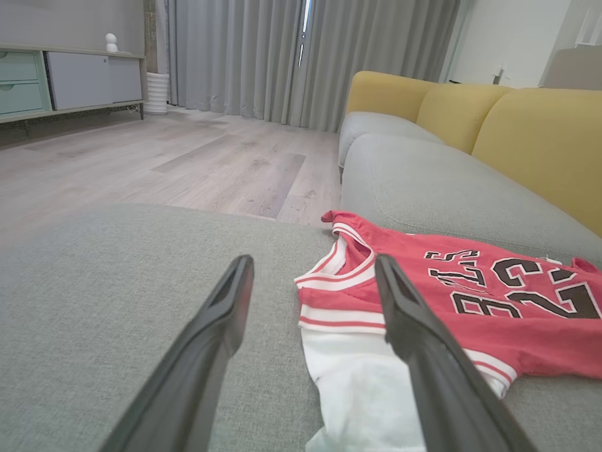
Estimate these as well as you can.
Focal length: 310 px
Of the spot at pixel <195, 52> and the spot at pixel <76, 110>, nearest the camera position is the spot at pixel <76, 110>.
The spot at pixel <71, 96> lies at a distance from the spot at pixel <74, 422> of about 2.30 metres.
Looking at the spot at pixel <71, 96> and the spot at pixel <74, 422>, the camera sits closer to the spot at pixel <74, 422>.
The distance separating the spot at pixel <76, 110> and the spot at pixel <195, 52> is roughly 1.83 metres.
Looking at the spot at pixel <17, 41> and the spot at pixel <192, 28>, the one further back is the spot at pixel <192, 28>.
